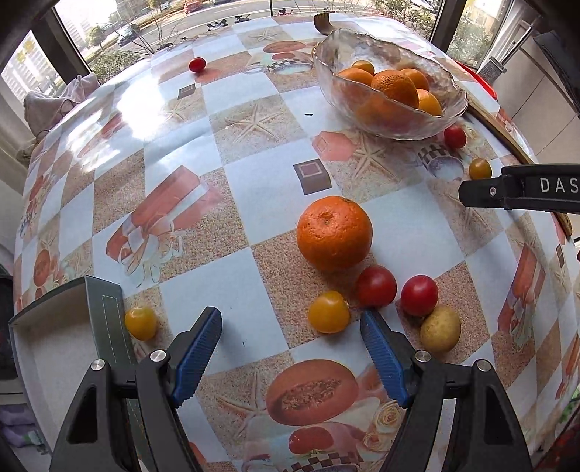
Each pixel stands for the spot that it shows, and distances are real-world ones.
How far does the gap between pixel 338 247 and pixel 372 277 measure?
2.7 centimetres

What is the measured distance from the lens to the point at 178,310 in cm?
12.1

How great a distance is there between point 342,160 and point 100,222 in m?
0.20

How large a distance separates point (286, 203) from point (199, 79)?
0.19 meters

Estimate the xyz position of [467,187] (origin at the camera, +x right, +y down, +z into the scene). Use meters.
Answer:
(0.120, -0.035, 0.118)

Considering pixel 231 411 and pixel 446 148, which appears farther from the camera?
pixel 446 148

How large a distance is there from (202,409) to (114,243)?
0.13 metres

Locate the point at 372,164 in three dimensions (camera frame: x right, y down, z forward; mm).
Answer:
(58, -51, 148)

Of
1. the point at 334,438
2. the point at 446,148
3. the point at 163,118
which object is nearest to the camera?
the point at 334,438

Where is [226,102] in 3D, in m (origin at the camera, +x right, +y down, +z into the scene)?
(-0.057, -0.121, 0.175)

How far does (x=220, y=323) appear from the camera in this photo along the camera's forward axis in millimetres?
112

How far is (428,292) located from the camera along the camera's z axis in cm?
10.0

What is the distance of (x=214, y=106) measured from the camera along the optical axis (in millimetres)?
175

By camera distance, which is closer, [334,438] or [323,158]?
[334,438]

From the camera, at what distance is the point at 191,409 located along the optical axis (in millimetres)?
100

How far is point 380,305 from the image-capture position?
0.349 ft

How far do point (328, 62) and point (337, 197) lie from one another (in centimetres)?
14.1

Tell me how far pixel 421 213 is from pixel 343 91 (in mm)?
95

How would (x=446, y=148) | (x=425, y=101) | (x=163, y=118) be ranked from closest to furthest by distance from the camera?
(x=425, y=101) < (x=446, y=148) < (x=163, y=118)

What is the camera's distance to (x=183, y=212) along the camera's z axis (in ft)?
0.46

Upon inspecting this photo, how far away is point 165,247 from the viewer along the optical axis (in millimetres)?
134

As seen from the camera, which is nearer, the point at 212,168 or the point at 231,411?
the point at 231,411

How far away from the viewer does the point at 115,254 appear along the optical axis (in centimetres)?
13.4
